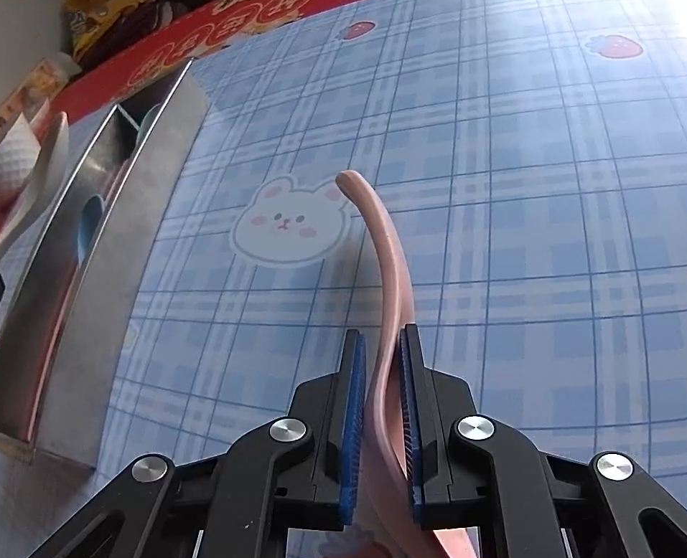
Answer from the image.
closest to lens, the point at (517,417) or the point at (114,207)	the point at (517,417)
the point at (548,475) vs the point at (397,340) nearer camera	the point at (548,475)
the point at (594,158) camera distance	0.148 m
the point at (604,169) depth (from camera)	0.144 m
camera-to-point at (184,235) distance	0.238 m
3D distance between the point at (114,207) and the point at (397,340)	0.175 m
